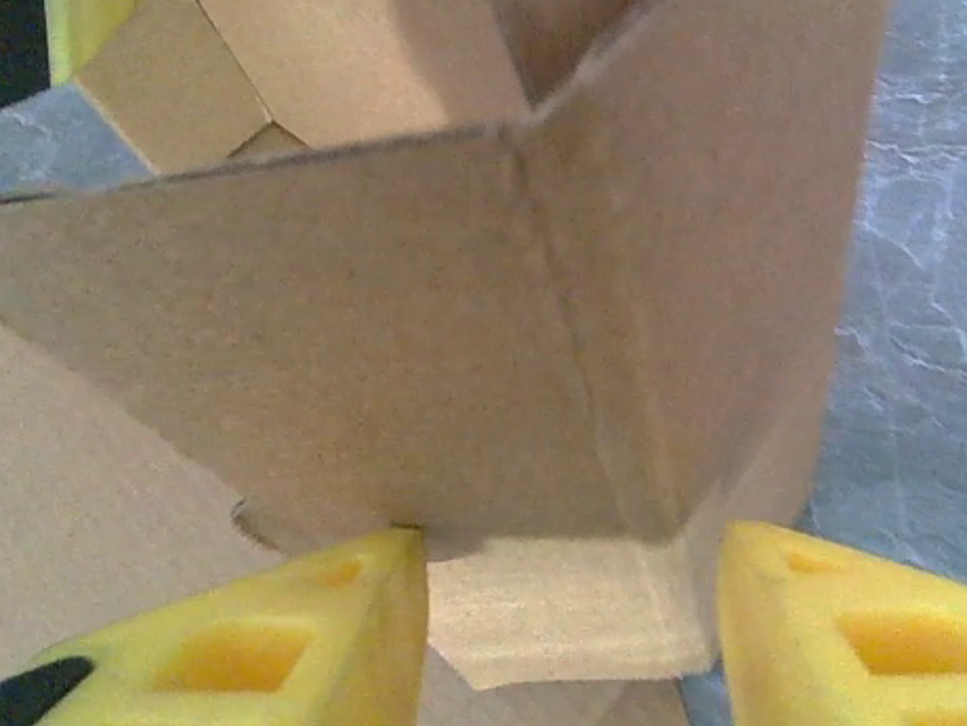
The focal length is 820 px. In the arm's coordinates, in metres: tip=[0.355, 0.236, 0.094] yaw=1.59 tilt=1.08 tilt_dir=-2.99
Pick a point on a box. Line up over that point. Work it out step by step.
Box: at (591, 310)
Where the gripper would land: (568, 561)
Error right in the image ≈ 0.012 m
Error up in the image ≈ 0.007 m
Image right, in the arm's axes = (cos(yaw), sin(yaw)) = (cos(1.59), sin(1.59)) = (-0.019, 1.000)
Image up, in the arm's axes = (-sin(yaw), cos(yaw)) = (-1.000, -0.019)
Move = error right × image right + error up × image up = 0.012 × (-0.019, 1.000) + 0.007 × (-1.000, -0.019) = (-0.007, 0.012) m
Target = tip + move = (0.355, 0.236) + (-0.007, 0.012) = (0.348, 0.248) m
Distance to move = √((-0.007)² + 0.012²) = 0.014 m
Lined up before moving (within 0.02 m)? 0.014 < 0.02, so yes
